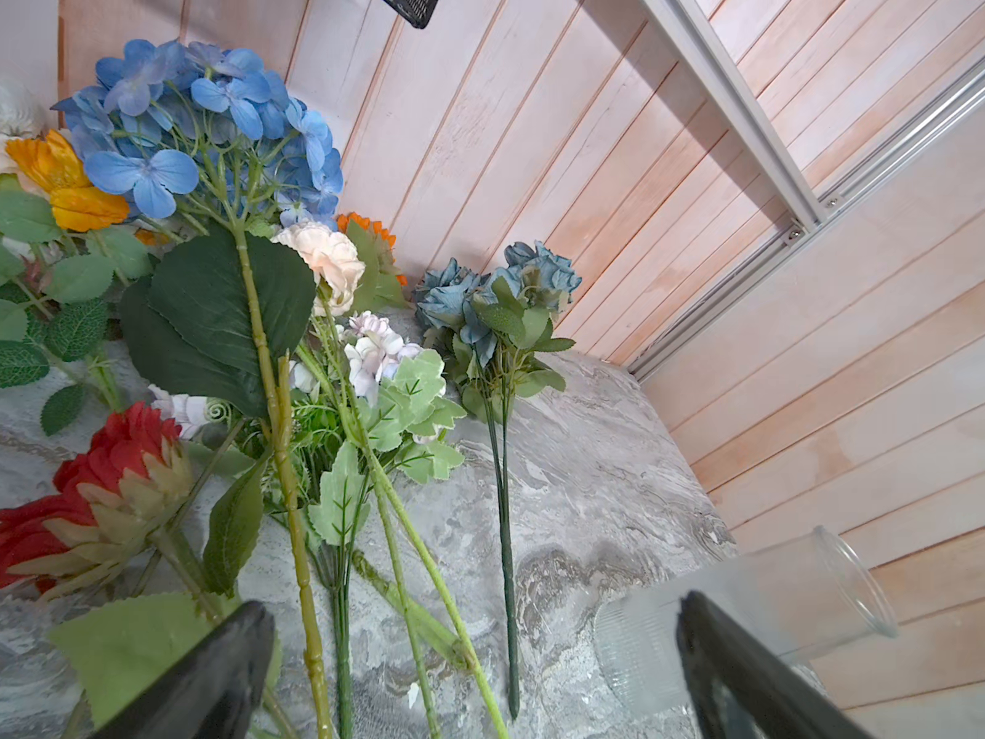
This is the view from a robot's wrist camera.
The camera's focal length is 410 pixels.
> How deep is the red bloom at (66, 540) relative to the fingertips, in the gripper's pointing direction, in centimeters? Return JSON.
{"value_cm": 6.5}
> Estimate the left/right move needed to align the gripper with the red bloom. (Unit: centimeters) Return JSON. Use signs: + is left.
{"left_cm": 16.4}
